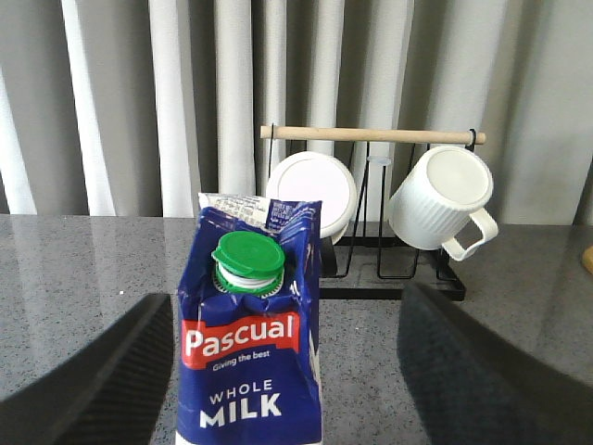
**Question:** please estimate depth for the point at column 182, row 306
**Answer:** 0.181 metres

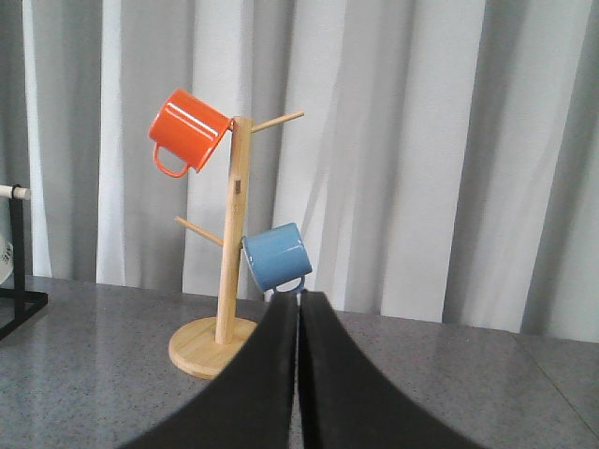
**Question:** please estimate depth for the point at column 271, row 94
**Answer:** 0.666 metres

